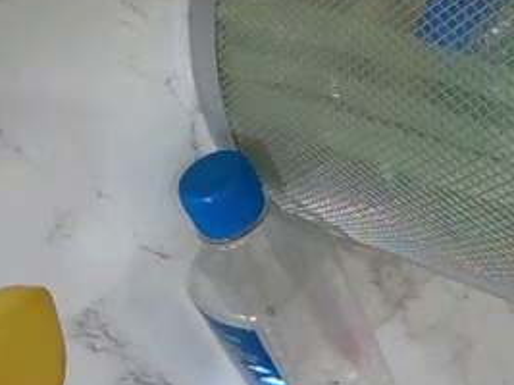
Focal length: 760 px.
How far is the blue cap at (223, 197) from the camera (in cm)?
29.7
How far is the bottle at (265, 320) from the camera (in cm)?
30.7
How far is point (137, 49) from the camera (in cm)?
29.0
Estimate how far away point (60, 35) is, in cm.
26.4
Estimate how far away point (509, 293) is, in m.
0.269
